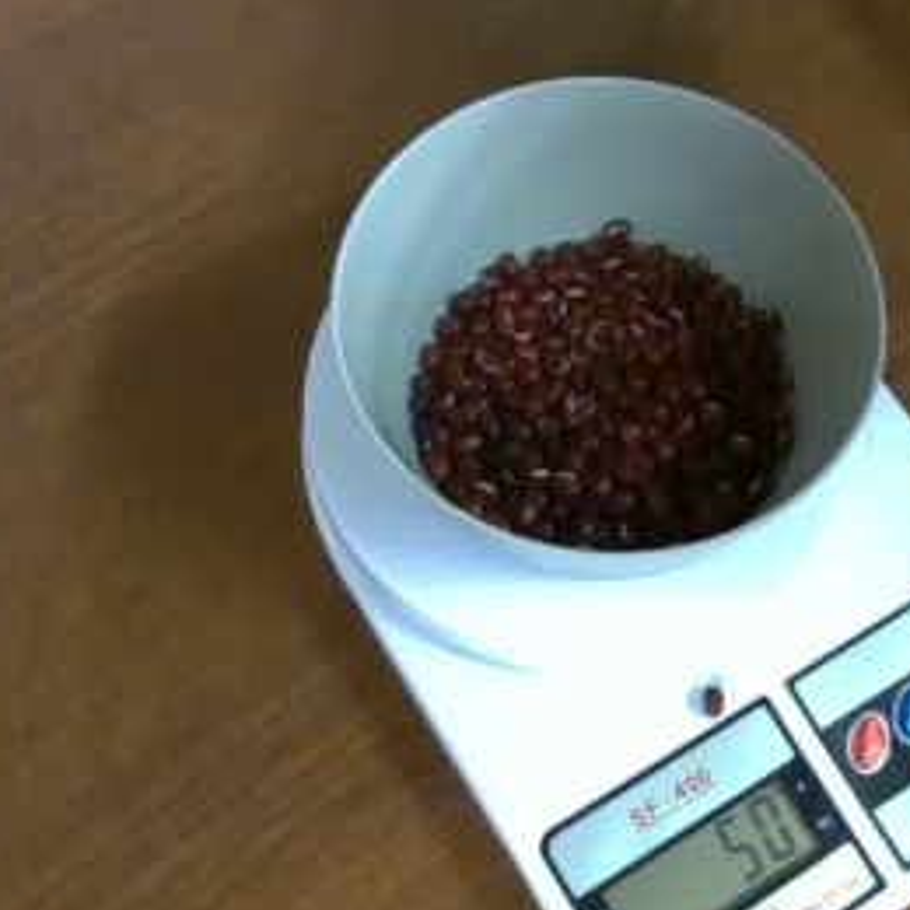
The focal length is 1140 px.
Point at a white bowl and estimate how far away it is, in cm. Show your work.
Pixel: (561, 155)
Opposite edges: (518, 89), (701, 555)
Apparent size = sqrt((701 - 518)^2 + (555 - 89)^2) = 501 px
Physical size: about 11.6 cm
Depth = focal length * physical size / apparent size = 1140 * 11.6 / 501 = 26.4 cm
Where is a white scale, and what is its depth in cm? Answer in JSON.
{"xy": [722, 838], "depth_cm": 27.7}
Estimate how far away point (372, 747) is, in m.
0.30
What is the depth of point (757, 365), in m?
0.28
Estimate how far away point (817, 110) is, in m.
0.37
